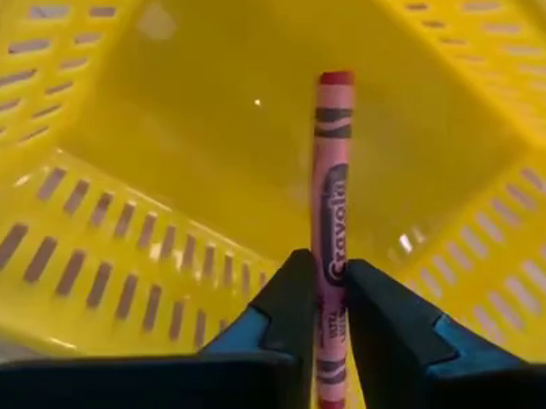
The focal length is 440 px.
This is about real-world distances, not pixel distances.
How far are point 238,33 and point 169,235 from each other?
0.204 ft

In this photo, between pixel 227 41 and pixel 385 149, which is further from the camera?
pixel 385 149

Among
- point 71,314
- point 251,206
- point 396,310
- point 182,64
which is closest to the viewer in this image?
point 396,310

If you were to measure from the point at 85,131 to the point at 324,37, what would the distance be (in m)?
0.07

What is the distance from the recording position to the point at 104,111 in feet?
0.41

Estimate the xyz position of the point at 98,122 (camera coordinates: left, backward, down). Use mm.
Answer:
(49, -126, -23)

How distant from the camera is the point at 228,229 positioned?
0.15m

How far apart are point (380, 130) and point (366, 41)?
28 millimetres

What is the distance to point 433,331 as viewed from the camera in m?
0.07

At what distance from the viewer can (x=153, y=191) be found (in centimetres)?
13.9

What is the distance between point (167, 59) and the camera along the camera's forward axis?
0.12 m

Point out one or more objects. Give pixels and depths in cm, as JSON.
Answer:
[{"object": "yellow bin", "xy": [127, 157], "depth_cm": 13.2}, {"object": "reddish-pink crayon", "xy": [331, 225], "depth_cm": 9.8}]

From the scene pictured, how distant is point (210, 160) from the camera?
0.14 m

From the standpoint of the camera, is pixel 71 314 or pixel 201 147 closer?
pixel 71 314

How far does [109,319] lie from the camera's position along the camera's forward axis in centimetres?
10.6

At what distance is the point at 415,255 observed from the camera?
0.16 metres

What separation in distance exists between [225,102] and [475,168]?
8.7 centimetres

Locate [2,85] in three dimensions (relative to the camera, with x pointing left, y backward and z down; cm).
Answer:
(4.9, -8.3, -2.2)
